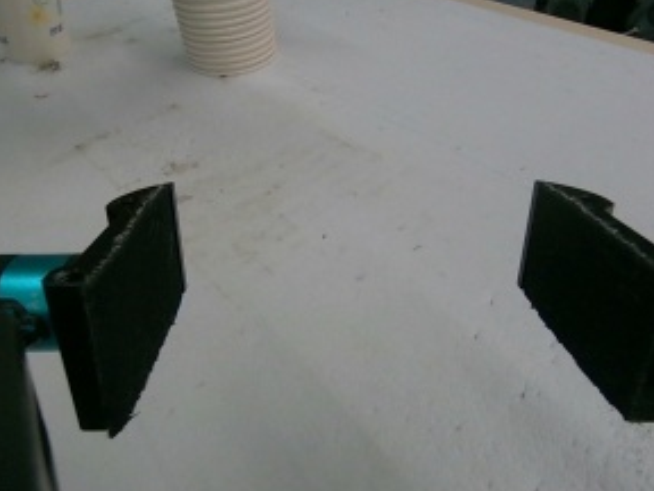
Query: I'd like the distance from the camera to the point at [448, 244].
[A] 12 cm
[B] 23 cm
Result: [B] 23 cm
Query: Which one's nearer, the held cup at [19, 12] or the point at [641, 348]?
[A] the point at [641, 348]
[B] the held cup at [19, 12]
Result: [A] the point at [641, 348]
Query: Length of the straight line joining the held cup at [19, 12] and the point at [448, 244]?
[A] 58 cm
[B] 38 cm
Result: [B] 38 cm
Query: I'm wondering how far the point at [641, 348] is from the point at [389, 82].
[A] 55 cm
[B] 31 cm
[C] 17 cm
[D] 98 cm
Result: [B] 31 cm
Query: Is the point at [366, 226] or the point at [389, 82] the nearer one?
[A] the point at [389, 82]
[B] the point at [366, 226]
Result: [B] the point at [366, 226]
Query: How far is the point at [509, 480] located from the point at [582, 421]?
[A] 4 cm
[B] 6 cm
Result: [A] 4 cm
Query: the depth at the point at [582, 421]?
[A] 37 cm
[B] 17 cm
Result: [B] 17 cm
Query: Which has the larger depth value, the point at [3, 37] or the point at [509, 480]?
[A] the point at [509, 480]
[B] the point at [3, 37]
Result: [B] the point at [3, 37]
